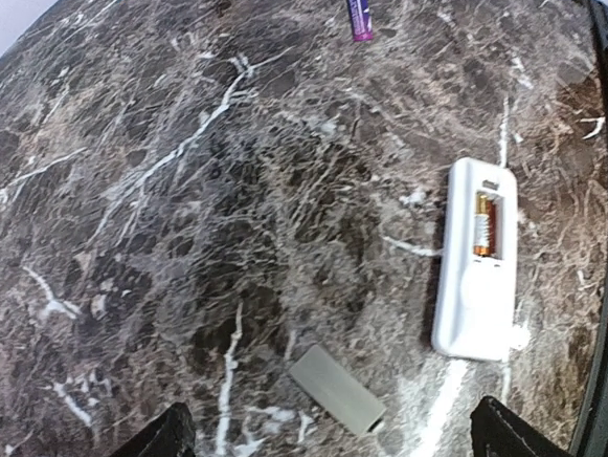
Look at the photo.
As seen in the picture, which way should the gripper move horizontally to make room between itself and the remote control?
Left

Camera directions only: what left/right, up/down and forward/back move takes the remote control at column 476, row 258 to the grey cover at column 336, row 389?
Left: 0.084 meters, down: 0.071 meters, back: 0.014 meters

